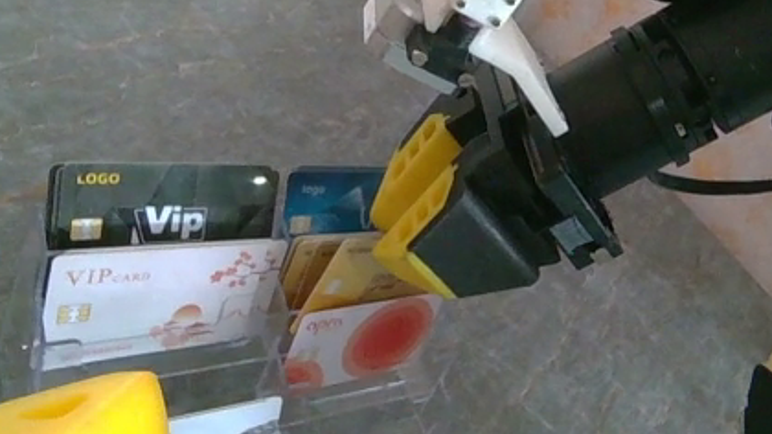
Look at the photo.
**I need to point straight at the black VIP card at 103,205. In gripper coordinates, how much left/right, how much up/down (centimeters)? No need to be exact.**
14 cm left, 8 cm down.

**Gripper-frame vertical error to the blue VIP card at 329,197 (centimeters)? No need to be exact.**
11 cm down.

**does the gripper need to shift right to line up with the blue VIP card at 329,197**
No.

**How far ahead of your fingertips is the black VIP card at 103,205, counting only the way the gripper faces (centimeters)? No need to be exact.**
17 cm.

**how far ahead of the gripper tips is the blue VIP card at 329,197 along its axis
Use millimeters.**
231 mm.

